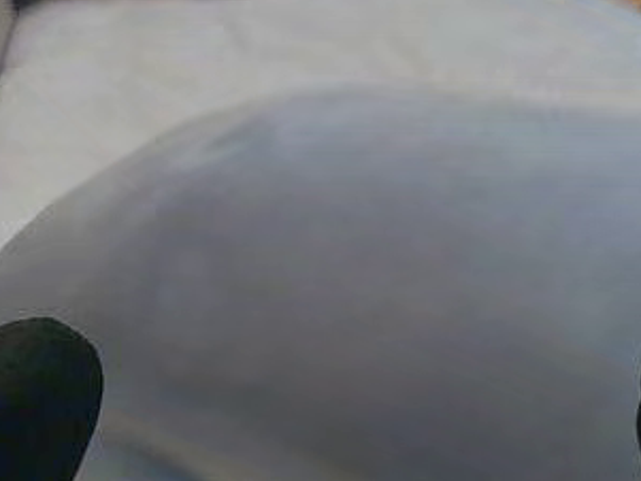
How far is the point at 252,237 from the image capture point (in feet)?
0.85

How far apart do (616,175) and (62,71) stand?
0.69m

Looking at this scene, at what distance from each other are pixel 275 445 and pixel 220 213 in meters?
0.07

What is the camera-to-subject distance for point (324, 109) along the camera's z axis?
0.30m

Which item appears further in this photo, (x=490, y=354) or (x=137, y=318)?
(x=137, y=318)

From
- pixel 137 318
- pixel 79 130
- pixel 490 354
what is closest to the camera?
pixel 490 354

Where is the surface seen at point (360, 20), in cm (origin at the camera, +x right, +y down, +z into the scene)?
(4.2, -23.0, 94.9)

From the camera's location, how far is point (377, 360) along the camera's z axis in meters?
0.23

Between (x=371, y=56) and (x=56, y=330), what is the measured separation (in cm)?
77.8

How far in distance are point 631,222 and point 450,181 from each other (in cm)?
5.0

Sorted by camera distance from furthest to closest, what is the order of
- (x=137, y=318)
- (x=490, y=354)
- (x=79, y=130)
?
(x=79, y=130)
(x=137, y=318)
(x=490, y=354)

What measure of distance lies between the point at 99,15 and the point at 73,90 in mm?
224

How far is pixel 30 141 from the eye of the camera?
691 millimetres

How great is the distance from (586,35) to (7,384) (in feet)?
2.90

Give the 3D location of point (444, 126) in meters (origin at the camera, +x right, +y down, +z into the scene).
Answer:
(0.038, -0.034, 0.273)

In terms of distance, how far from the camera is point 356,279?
23.9 centimetres

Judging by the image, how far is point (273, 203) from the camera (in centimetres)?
26.4

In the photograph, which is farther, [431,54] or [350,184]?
[431,54]

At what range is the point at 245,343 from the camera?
0.827 ft

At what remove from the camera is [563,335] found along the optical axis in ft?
0.69

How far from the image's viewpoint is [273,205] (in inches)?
10.36

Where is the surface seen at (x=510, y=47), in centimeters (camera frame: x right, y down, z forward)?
(18.2, -18.3, 86.5)

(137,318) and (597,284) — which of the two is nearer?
(597,284)
